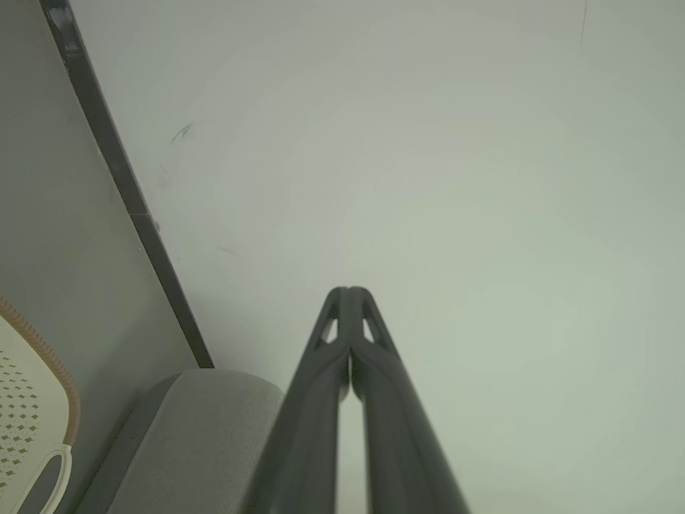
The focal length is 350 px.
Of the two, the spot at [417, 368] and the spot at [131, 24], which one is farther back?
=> spot at [417, 368]
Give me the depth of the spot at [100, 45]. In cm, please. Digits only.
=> 64.0
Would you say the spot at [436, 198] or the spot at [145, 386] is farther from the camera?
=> spot at [145, 386]
